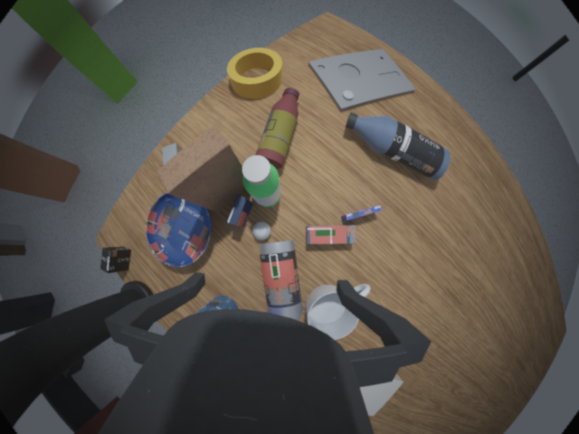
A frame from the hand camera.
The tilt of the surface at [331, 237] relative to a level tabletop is 0°.
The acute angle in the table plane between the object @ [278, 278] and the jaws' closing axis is 80°.
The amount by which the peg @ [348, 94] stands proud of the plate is 0.7 centimeters.
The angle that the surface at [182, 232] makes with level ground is 0°.
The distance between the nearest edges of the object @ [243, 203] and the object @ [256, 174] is 0.6 centimeters.
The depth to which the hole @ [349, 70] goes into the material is 0.6 centimeters.
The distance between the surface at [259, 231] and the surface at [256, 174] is 12.5 centimeters.
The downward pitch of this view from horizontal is 85°.
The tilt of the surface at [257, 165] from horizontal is 0°.
